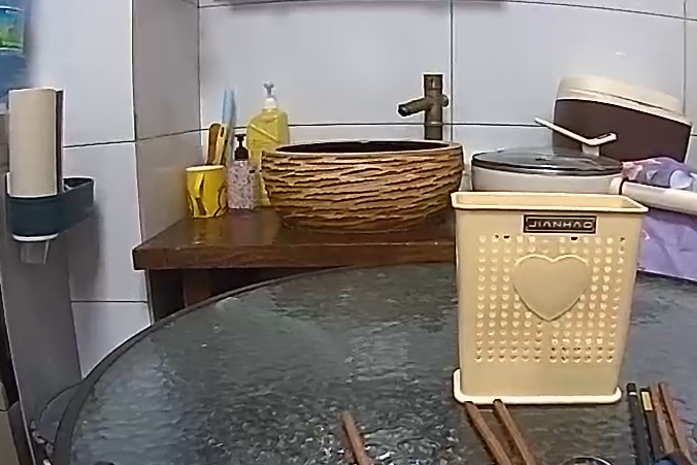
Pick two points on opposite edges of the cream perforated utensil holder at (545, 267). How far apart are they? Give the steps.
Physical span ≈ 13.2 cm
Opposite edges: (459, 297), (631, 297)
Apparent span = 631 − 459 = 172 px
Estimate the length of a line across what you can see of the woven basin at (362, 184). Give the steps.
Physical span ≈ 35.4 cm
Opposite edges: (264, 186), (458, 186)
Apparent span = 458 − 264 = 194 px
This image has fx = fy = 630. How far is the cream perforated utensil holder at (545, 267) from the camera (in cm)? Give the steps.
Distance from the camera = focal length × physical span ÷ apparent span = 630 × 13.2 ÷ 172 = 48.3 cm
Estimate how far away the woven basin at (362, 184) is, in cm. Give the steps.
Distance from the camera = focal length × physical span ÷ apparent span = 630 × 35.4 ÷ 194 = 115.0 cm
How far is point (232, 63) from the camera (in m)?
1.407
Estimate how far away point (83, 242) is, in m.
1.102
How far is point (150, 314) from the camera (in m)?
1.142
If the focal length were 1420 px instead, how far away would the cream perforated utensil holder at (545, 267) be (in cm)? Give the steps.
Distance from the camera = focal length × physical span ÷ apparent span = 1420 × 13.2 ÷ 172 = 109.0 cm
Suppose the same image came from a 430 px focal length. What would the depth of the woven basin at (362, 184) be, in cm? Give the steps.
Distance from the camera = focal length × physical span ÷ apparent span = 430 × 35.4 ÷ 194 = 78.5 cm
